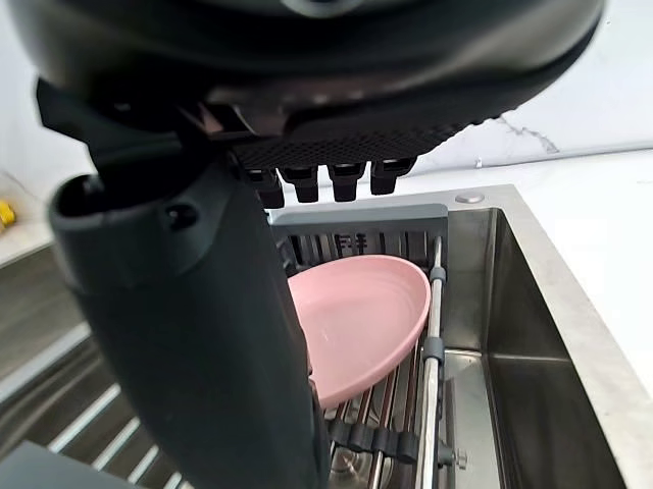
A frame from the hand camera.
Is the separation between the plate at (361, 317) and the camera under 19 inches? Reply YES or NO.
YES
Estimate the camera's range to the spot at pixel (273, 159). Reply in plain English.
The scene depth at the spot at pixel (273, 159) is 2.8 inches.
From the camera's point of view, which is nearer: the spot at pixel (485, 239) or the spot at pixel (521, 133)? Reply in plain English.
In the comparison between the spot at pixel (485, 239) and the spot at pixel (521, 133), the closer to the camera is the spot at pixel (485, 239).
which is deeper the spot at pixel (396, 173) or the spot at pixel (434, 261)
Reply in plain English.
Comparing how far the spot at pixel (396, 173) and the spot at pixel (434, 261) are from the camera, the farther is the spot at pixel (434, 261).
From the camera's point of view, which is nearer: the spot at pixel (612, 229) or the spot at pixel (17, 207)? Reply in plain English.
In the comparison between the spot at pixel (612, 229) and the spot at pixel (17, 207), the closer to the camera is the spot at pixel (612, 229).
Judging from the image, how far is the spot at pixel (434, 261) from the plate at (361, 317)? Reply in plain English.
A string stretched from the spot at pixel (434, 261) to the plate at (361, 317) would measure 3.8 inches.
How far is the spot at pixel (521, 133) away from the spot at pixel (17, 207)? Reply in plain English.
The actual distance between the spot at pixel (521, 133) and the spot at pixel (17, 207) is close to 46.1 inches.
